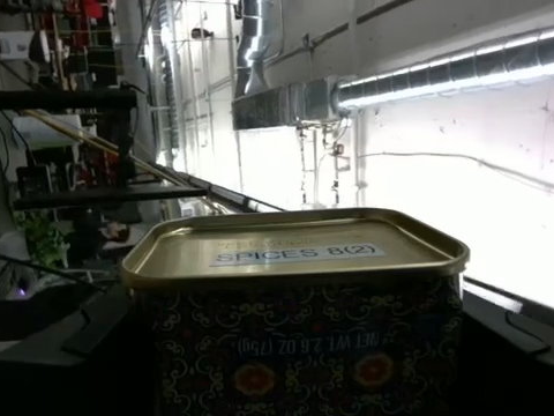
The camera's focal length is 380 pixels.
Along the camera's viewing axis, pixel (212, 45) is 5.10 m out.
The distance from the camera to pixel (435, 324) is 0.07 m.
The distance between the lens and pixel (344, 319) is 0.07 m.
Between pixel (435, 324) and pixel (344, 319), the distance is 0.02 m.
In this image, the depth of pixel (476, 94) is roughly 2.15 m.
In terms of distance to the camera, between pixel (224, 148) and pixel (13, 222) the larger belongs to pixel (224, 148).
